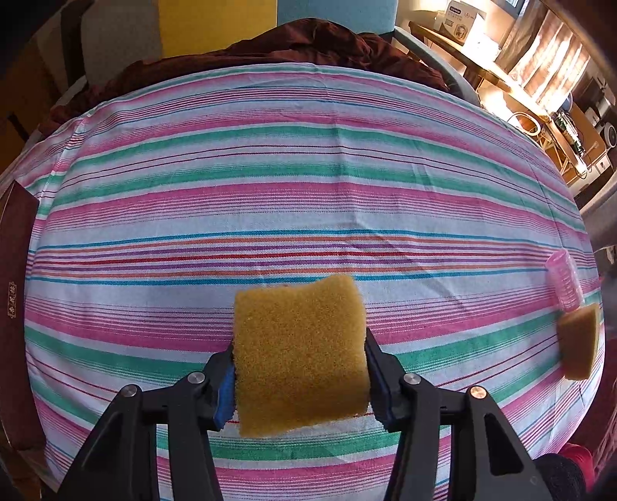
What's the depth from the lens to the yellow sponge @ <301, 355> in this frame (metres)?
0.088 metres
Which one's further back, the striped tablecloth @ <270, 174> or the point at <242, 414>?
The striped tablecloth @ <270, 174>
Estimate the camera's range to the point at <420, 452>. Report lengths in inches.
1.7 inches
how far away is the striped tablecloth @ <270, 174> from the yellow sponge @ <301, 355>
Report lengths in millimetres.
125 millimetres
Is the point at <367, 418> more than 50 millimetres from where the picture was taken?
Yep
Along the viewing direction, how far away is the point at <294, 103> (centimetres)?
18.9 centimetres
